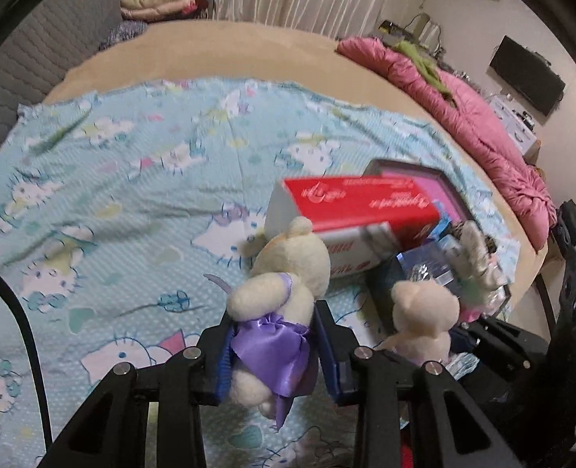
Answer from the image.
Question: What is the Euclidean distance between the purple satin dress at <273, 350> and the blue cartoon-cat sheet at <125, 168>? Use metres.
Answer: Looks like 0.298 m.

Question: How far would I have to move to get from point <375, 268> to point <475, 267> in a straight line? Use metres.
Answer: About 0.134 m.

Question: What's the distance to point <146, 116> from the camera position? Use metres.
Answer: About 0.329 m.

